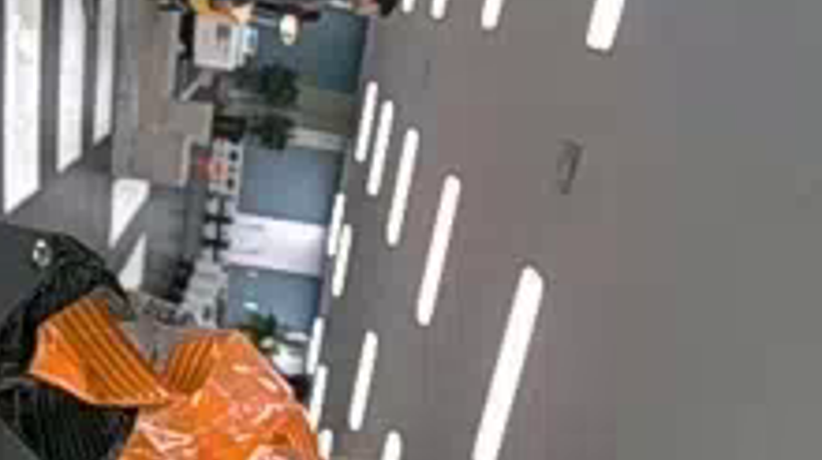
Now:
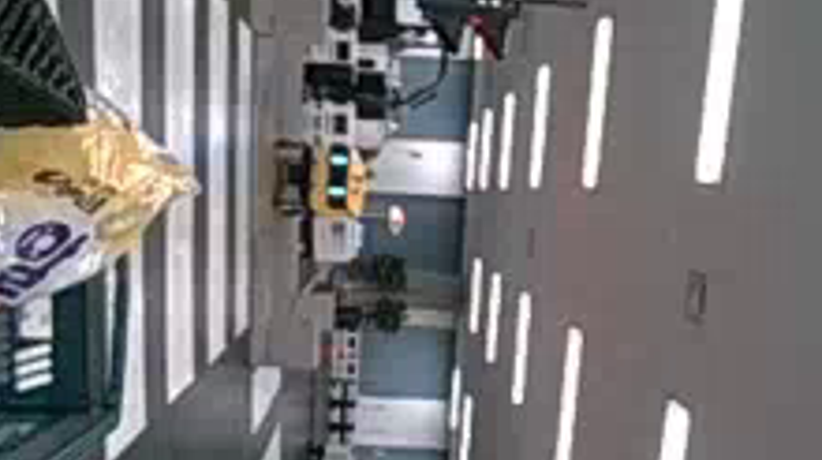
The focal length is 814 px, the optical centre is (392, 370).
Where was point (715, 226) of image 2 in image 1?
[597, 94]
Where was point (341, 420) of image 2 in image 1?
[216, 236]
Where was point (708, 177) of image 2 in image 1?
[598, 42]
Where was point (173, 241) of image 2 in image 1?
[16, 28]
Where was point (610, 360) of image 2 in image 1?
[481, 216]
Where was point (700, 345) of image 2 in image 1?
[564, 216]
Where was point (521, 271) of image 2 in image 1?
[412, 104]
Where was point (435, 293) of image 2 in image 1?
[327, 113]
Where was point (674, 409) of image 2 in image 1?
[530, 276]
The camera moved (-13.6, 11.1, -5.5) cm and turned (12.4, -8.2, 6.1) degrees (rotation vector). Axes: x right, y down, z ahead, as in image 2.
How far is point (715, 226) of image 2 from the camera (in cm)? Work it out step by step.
Same point in image 1: (597, 94)
Lens distortion: small
With the camera's turn undone = (597, 94) rotated by (-12.4, 8.2, -6.1) degrees = (691, 246)
Disparity in x = 691 - 715 = -24 px
Pixels from centre = 691 - 392 = 299 px
Depth = (focal length * move right - pixels from centre * move ahead) / disparity = (814 * (-13.6) - 299 * (-5.5)) / (-24) = (-11070.4 - (-1644.5)) / (-24) = -9425.9 / (-24) = 392.7 cm
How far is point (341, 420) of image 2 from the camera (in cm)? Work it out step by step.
Same point in image 1: (216, 236)
Lens distortion: small
With the camera's turn undone = (216, 236) rotated by (-12.4, 8.2, -6.1) degrees = (333, 427)
Disparity in x = 333 - 341 = -8 px, too small to triangulate
Estimated depth ≈ 1061.1 cm
